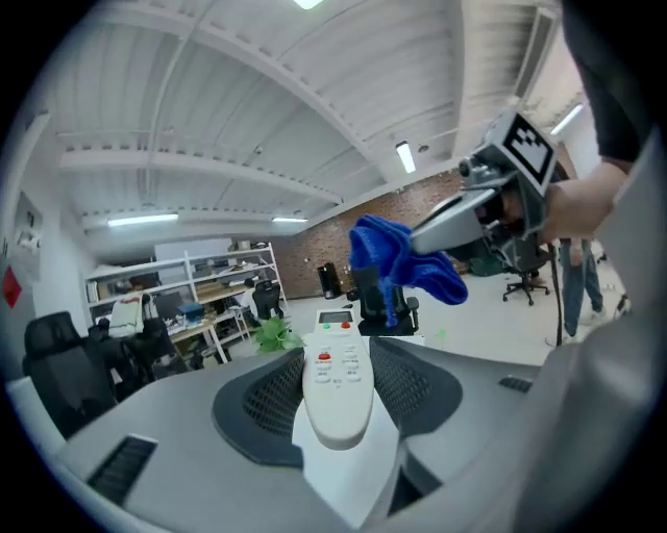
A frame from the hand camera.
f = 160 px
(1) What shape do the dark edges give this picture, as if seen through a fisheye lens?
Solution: A rounded, circular shape
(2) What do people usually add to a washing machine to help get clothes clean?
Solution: Laundry detergent
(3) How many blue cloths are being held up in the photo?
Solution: There is one blue cloth.
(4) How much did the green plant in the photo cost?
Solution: The photo can't tell us.
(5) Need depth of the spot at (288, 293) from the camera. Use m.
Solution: 5.88
